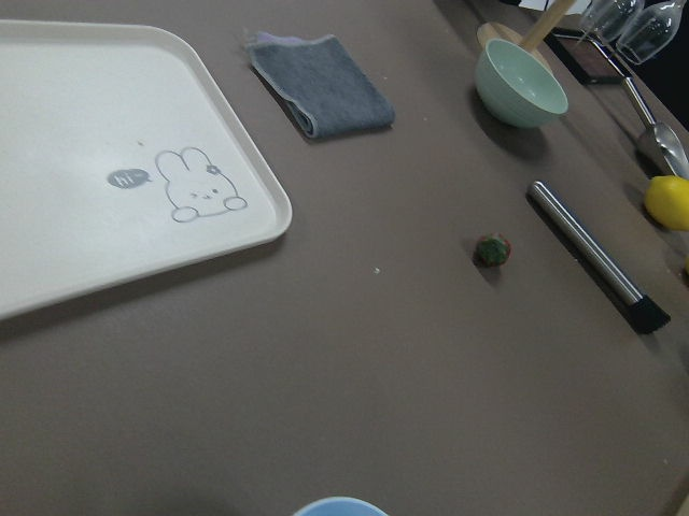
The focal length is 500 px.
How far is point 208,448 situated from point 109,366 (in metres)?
0.072

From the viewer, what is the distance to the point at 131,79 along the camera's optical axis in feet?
1.306

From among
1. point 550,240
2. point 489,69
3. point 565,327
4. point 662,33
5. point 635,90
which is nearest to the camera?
point 565,327

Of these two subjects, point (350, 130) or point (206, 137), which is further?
point (350, 130)

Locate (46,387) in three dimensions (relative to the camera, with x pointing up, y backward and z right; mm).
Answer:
(-66, -259, -154)

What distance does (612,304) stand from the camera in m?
0.553

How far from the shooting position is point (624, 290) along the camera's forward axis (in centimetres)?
54.7

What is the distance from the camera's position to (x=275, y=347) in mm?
332

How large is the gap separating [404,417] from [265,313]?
121 mm

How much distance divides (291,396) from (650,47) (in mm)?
1042

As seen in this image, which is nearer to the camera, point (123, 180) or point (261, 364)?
point (261, 364)

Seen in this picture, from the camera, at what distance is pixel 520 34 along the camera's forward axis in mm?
887

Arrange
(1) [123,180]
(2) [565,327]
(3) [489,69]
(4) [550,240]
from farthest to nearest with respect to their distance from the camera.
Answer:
1. (3) [489,69]
2. (4) [550,240]
3. (2) [565,327]
4. (1) [123,180]

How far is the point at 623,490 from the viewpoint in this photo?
41.1 cm

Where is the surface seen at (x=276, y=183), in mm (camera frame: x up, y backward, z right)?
(61, -396, -55)

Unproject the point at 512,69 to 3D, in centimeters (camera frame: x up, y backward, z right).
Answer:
(26.6, -69.3, 23.2)

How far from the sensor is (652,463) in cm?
44.5

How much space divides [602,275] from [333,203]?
33.4cm

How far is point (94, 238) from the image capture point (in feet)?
1.026

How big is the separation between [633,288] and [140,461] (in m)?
0.515

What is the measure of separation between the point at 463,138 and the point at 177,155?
0.351 meters

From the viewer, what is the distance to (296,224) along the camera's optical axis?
15.71 inches

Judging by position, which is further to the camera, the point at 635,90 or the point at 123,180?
the point at 635,90
